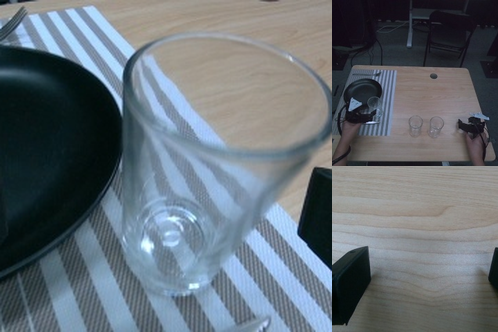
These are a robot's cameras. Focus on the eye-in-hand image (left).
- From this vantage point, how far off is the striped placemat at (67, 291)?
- 14.9 cm.
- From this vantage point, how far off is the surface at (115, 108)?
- 20.5 cm.
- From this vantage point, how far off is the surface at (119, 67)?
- 28.7 cm.
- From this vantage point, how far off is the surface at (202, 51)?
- 12.1 cm.
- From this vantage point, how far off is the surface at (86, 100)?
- 22.0 cm.
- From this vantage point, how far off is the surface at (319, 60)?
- 34.1 cm.
